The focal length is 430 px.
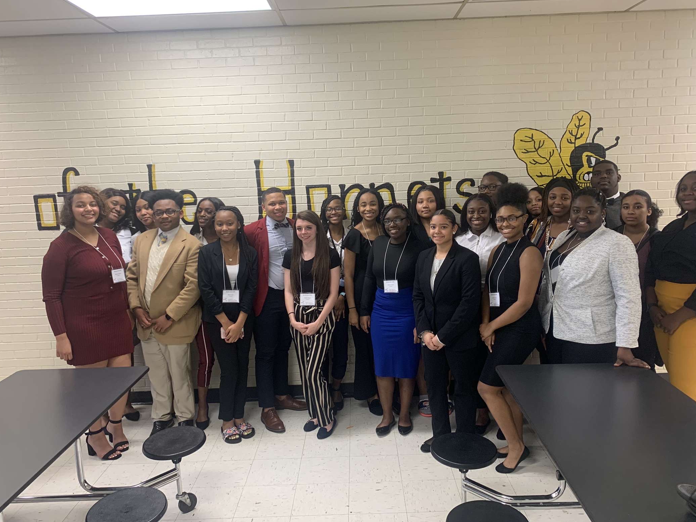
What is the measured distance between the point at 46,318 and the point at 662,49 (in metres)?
5.64

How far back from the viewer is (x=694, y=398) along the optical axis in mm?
2601

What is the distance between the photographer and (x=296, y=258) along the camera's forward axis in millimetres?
2985

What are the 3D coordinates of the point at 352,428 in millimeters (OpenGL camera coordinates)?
(30, -1255, -3201)

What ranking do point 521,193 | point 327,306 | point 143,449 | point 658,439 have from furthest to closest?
point 327,306, point 521,193, point 143,449, point 658,439

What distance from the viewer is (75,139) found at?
3.59 metres

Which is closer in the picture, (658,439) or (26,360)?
(658,439)

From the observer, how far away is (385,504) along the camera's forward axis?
2.38 meters

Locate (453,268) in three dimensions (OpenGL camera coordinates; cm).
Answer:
(63, -5, -255)

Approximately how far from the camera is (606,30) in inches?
135

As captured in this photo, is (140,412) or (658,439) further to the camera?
(140,412)

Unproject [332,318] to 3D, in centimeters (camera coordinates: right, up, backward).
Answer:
(-11, -42, -309)

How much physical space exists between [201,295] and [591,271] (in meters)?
2.43

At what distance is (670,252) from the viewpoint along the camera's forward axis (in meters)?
2.60

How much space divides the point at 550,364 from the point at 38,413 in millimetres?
2381

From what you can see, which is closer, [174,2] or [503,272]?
[503,272]

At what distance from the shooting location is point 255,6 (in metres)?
3.08

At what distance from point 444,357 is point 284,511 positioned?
4.19 feet

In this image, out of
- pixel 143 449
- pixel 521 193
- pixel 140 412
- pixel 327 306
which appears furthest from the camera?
pixel 140 412

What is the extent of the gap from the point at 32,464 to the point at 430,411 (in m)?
2.52

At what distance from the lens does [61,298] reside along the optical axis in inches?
109

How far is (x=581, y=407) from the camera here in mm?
1680

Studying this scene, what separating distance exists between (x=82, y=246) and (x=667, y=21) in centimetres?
467
